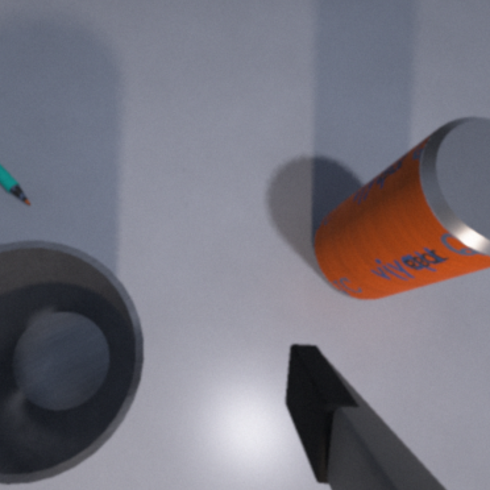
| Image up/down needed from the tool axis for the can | Up |
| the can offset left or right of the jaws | Right 118 mm |
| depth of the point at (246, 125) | 326 mm |
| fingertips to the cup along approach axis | 141 mm |
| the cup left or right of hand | Left |
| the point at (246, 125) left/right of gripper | Right |
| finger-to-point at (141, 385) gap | 167 mm |
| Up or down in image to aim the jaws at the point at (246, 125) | Up |
